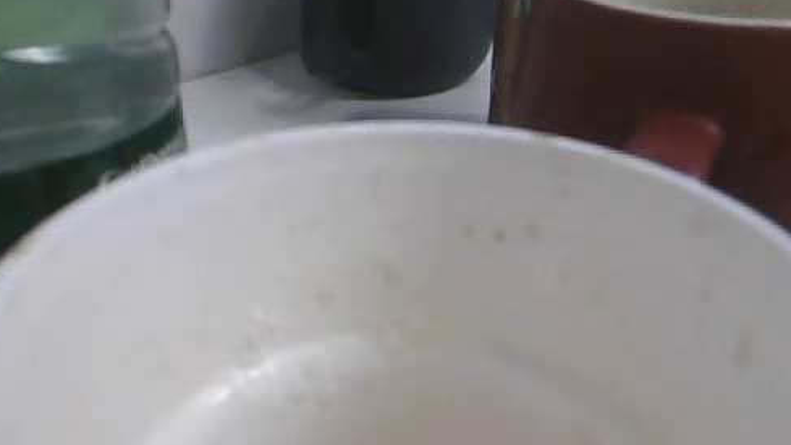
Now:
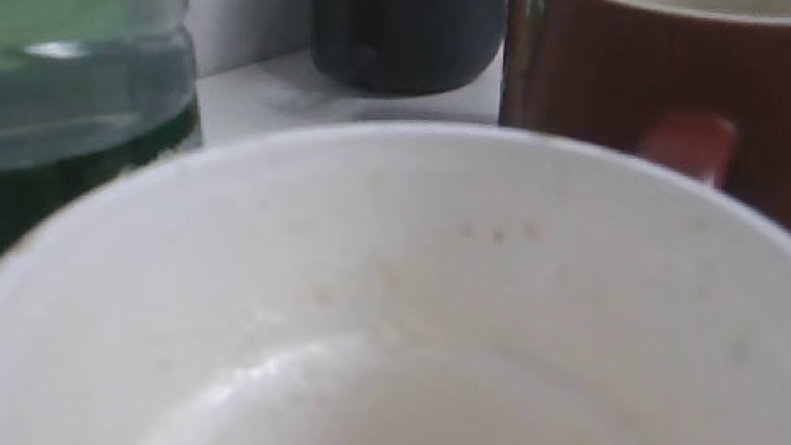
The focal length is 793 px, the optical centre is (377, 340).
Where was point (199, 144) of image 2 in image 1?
[184, 148]
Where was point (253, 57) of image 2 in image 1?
[242, 59]
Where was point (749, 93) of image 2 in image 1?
[735, 95]
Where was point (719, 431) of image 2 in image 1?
[704, 434]
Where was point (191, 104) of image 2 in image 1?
[174, 108]
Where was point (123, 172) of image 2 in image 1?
[106, 176]
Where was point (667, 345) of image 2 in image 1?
[652, 348]
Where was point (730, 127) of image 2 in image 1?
[715, 129]
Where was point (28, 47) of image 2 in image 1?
[10, 51]
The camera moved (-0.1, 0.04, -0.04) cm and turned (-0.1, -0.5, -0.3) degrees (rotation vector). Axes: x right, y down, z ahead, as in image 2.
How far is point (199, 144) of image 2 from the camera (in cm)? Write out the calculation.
Same point in image 1: (184, 148)
Lens distortion: small
Without the rotation = (184, 148) rotated by (0.1, 0.5, 0.3) degrees = (192, 146)
Parallax in x = 192 - 199 = -7 px, too small to triangulate
Depth by eye ~ 13.3 cm
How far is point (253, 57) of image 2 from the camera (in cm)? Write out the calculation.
Same point in image 1: (242, 59)
Lens distortion: small
Without the rotation = (242, 59) rotated by (0.1, 0.5, 0.3) degrees = (251, 57)
Parallax in x = 251 - 253 = -2 px, too small to triangulate
Depth by eye ~ 40.2 cm
